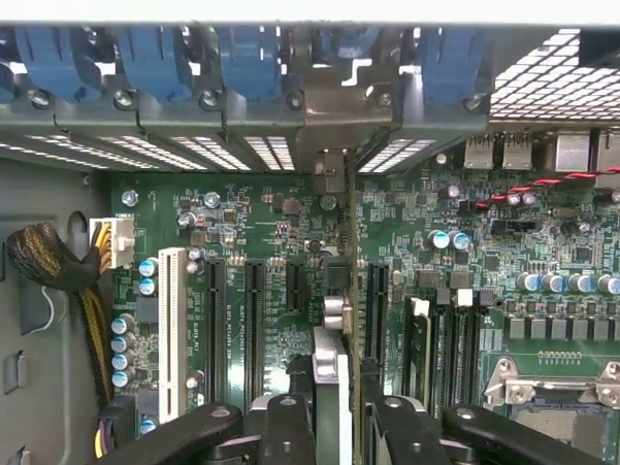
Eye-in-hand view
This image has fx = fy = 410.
**Has the spot at pixel (292, 81) got more than 200 mm of space between it and the camera? True or false?**
False.

**Depth estimate for the spot at pixel (510, 255), please. No need to be exact. Answer in a sentence.**
The spot at pixel (510, 255) sits about 207 mm away.

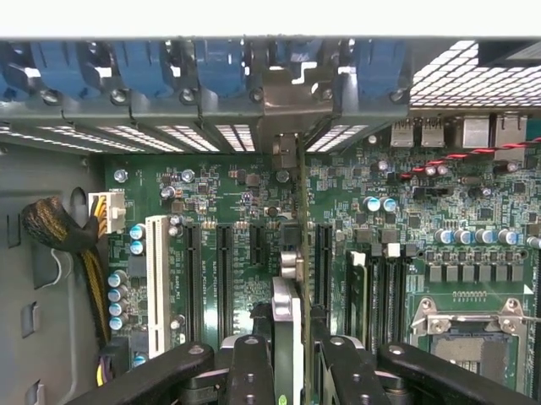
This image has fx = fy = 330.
**Has the spot at pixel (177, 161) got more than 100 mm of space between it and the camera? True or false?**
True.

**Depth estimate for the motherboard at (227, 203), please. No need to be exact. Answer in a sentence.**
The motherboard at (227, 203) sits about 209 mm away.

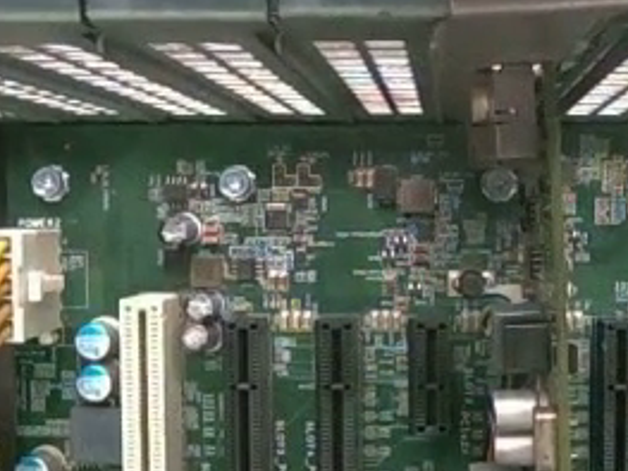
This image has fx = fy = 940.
**Has the spot at pixel (325, 465) got more than 500 mm of space between it and the camera? True or false?**
False.

**Depth estimate for the spot at pixel (583, 347), please. No need to be exact. Answer in a sentence.**
The spot at pixel (583, 347) sits about 204 mm away.

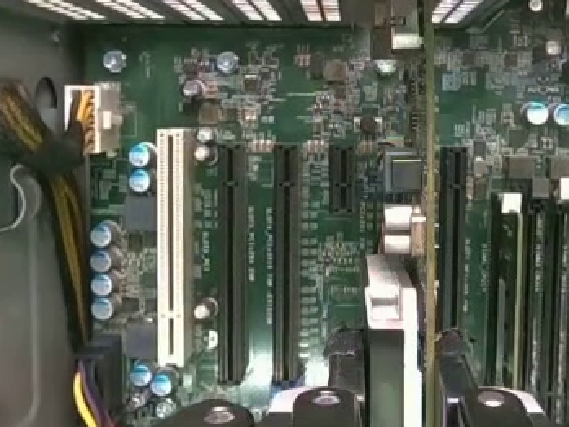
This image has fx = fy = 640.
**Has the spot at pixel (493, 404) got more than 200 mm of space between it and the camera? True or false?**
False.

**Depth estimate for the spot at pixel (75, 300), please. No need to be exact. Answer in a sentence.**
The spot at pixel (75, 300) sits about 251 mm away.

